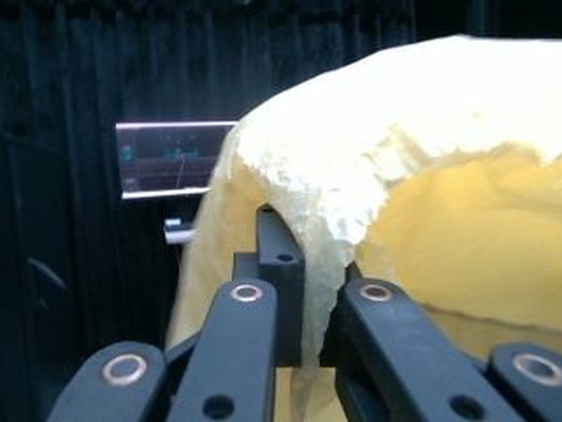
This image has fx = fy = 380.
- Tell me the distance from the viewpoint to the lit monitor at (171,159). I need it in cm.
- 177.4 centimeters.
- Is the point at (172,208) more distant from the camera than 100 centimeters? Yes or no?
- Yes.
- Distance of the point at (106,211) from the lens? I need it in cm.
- 190.5 centimeters.
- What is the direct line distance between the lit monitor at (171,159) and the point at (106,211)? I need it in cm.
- 47.8 centimeters.
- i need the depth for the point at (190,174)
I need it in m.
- 1.808 meters.
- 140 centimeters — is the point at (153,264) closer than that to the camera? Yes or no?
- No.
